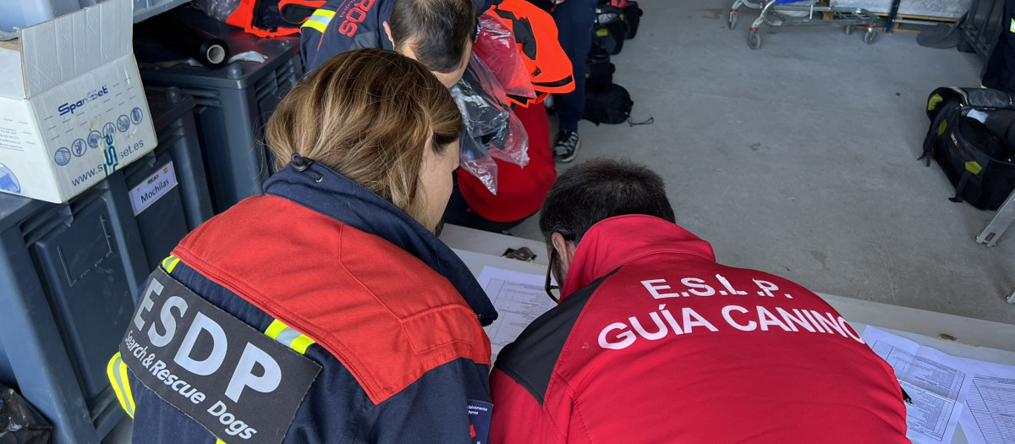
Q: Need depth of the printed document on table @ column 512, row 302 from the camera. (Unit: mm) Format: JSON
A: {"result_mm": 1772}
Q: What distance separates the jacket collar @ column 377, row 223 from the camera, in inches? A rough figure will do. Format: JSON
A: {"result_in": 46}
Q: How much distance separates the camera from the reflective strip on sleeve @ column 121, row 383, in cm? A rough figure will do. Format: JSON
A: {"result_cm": 122}
